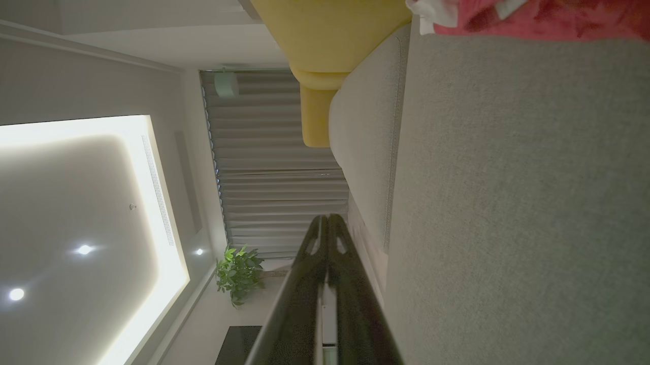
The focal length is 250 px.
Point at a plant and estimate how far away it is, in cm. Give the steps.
Location: (237, 267)
Edges: (219, 289), (258, 258)
Span in the image = sqrt((258 - 219)^2 + (289 - 258)^2) = 50 px
Real span ≈ 64.2 cm
Distance = focal length * real span / span in the image = 250 * 64.2 / 50 = 321.0 cm
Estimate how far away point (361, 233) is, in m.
2.87
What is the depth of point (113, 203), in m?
2.41
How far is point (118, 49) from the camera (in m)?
1.99
